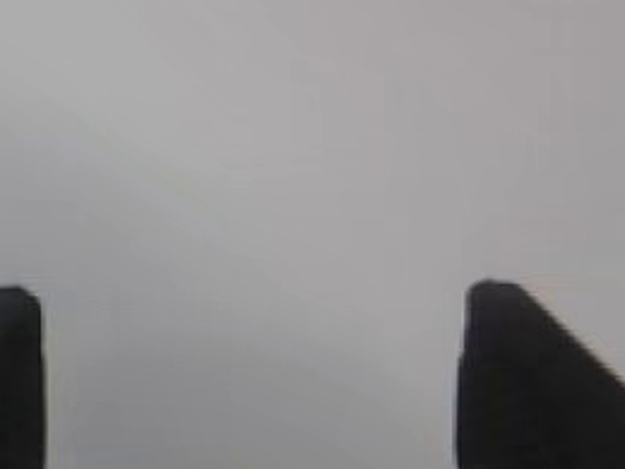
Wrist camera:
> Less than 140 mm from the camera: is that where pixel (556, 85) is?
no
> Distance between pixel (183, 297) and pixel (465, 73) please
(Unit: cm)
9.3 cm
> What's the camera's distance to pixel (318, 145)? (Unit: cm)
30.1 cm
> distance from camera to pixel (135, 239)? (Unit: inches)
11.5 in
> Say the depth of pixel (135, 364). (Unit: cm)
29.4 cm
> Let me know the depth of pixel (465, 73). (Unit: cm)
30.9 cm
